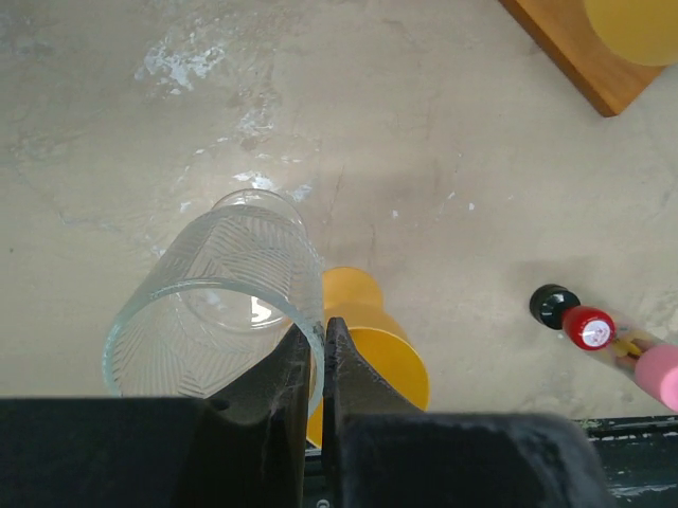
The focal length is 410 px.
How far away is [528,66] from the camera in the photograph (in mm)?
358

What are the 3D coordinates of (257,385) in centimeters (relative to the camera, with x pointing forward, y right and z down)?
(8.4, -1.8, 2.6)

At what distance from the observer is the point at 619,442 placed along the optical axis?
0.440 meters

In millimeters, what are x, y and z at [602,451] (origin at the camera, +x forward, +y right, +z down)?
(442, 280, 210)

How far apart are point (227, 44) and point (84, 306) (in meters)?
0.277

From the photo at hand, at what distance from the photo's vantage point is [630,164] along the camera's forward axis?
37.9cm

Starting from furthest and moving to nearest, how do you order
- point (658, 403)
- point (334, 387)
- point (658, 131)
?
point (658, 403) → point (658, 131) → point (334, 387)

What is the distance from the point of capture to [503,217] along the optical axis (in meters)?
0.386

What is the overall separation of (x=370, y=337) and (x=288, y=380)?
0.151 metres

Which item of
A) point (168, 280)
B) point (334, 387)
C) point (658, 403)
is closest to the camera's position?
point (334, 387)

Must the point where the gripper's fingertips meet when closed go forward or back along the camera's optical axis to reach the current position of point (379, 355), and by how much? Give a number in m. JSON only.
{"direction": "forward", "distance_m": 0.092}

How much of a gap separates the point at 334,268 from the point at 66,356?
28.0 centimetres

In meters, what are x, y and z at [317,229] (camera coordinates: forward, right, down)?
(0.383, -0.025, -0.026)

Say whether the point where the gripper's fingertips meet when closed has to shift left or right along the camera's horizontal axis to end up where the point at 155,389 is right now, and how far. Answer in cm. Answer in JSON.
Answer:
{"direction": "left", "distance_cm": 5.6}

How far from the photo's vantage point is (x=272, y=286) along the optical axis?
0.412 feet

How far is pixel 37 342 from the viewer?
0.399 m

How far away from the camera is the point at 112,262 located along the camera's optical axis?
0.384 m

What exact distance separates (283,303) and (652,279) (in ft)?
1.410

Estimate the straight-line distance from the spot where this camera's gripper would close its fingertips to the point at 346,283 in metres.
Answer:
0.244

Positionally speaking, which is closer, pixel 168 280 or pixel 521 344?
pixel 168 280

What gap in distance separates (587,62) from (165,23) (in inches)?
13.97

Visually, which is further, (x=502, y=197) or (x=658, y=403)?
(x=658, y=403)

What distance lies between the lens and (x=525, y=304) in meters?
0.406

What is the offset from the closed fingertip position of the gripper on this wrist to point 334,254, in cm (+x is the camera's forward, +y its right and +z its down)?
(24.1, -0.1, -2.8)

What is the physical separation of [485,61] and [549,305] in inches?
8.96

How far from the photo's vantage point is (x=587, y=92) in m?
0.355

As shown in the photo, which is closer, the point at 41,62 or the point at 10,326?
the point at 41,62
